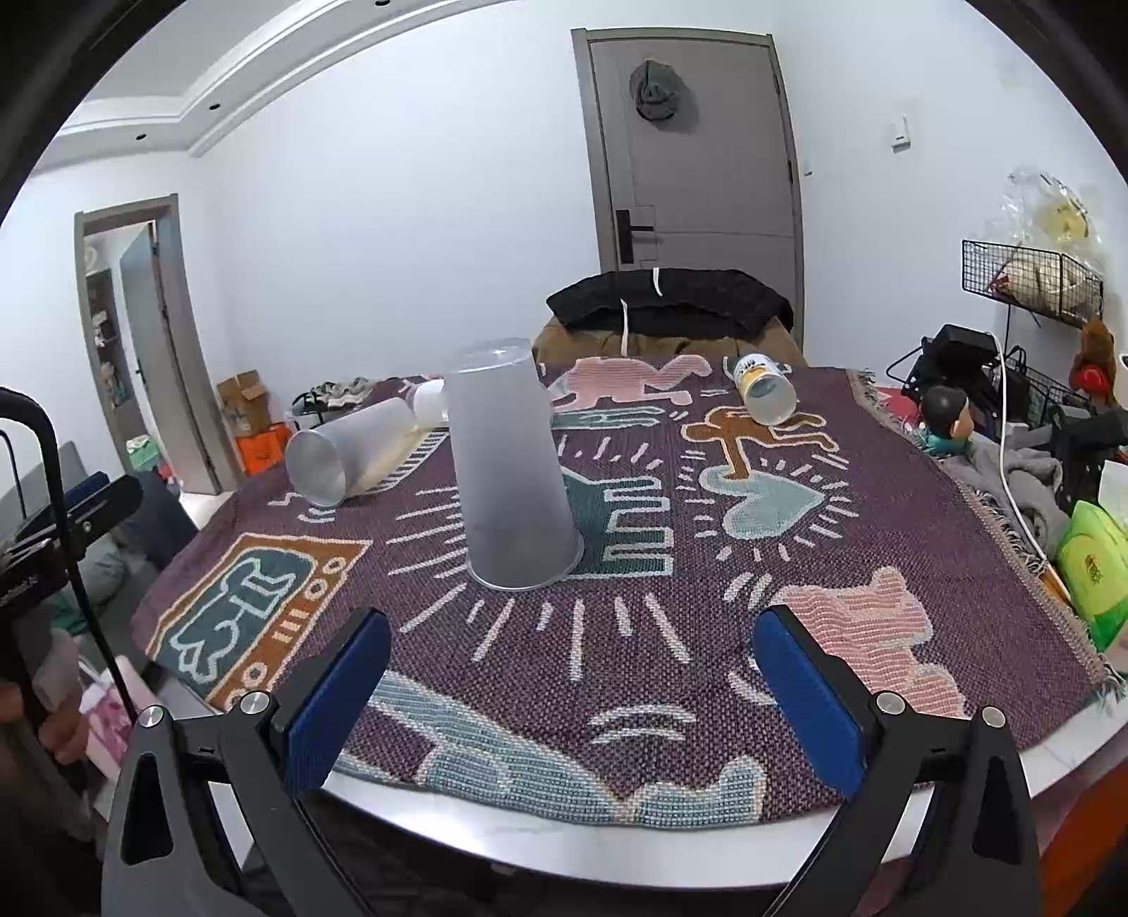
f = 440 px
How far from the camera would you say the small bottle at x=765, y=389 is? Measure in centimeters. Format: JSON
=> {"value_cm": 44.5}
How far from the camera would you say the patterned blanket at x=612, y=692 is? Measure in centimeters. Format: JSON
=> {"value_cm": 20.4}
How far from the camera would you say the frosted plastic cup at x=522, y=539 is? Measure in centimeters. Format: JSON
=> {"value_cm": 26.9}
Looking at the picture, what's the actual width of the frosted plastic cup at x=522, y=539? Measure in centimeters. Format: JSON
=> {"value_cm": 6.3}
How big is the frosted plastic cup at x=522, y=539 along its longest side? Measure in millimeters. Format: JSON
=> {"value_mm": 158}
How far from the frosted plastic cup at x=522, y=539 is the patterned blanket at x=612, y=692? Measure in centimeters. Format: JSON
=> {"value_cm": 10.9}
